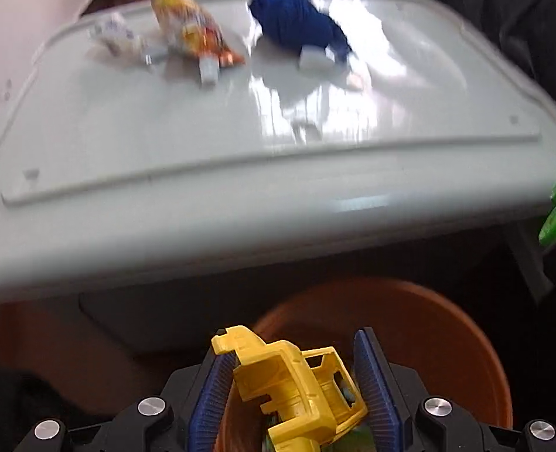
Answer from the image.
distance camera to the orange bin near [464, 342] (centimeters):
27.0
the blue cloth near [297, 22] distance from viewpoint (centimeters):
30.9
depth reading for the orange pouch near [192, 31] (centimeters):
30.8
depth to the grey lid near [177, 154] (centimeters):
25.3
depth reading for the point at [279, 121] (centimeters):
27.7
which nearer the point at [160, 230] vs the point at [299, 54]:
point at [160, 230]
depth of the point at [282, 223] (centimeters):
21.5
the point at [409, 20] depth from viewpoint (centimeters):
43.5
